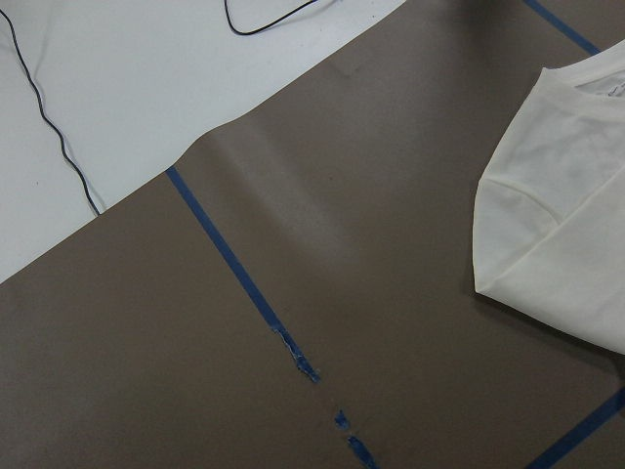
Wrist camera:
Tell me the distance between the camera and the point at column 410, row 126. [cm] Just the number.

43.6

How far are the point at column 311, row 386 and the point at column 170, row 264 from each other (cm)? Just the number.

17.2

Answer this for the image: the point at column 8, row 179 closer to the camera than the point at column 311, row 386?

no

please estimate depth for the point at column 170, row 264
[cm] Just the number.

42.5

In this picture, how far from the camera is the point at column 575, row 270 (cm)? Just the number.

36.8

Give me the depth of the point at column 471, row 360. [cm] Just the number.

36.0

